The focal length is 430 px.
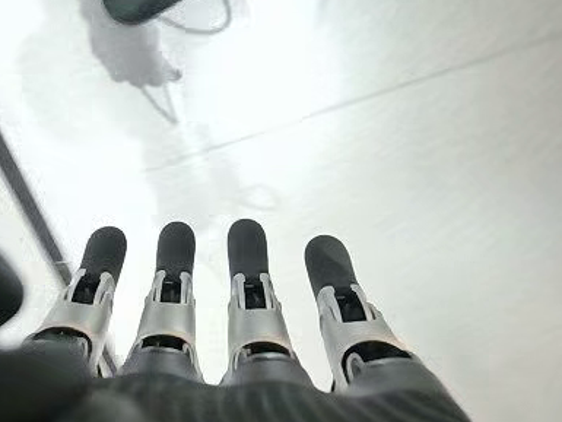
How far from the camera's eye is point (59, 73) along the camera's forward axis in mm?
518

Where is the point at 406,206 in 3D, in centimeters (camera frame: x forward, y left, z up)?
(63.9, -16.1, 0.4)

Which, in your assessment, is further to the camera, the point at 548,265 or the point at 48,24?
the point at 548,265

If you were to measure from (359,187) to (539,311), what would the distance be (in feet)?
1.063

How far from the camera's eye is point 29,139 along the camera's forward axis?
0.539 meters

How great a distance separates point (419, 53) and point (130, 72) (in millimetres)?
343

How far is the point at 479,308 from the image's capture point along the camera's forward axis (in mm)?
703

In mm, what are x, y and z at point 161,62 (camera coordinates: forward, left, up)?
(536, 148, 187)

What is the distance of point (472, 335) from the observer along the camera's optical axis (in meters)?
0.719

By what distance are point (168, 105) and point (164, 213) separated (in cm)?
15.1

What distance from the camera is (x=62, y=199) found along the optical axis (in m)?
0.577

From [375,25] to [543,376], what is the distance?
581 mm

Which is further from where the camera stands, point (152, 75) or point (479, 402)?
point (479, 402)

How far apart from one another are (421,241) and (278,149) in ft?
0.776

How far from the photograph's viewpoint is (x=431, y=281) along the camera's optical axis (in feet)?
2.232

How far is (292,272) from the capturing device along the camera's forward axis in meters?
0.666

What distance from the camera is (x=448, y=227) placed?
0.655m

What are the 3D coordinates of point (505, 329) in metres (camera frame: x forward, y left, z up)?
(0.721, -0.319, -0.176)

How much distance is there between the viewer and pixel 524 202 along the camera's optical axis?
25.69 inches

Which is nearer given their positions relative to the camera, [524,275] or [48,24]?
[48,24]

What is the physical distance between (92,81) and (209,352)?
0.456m
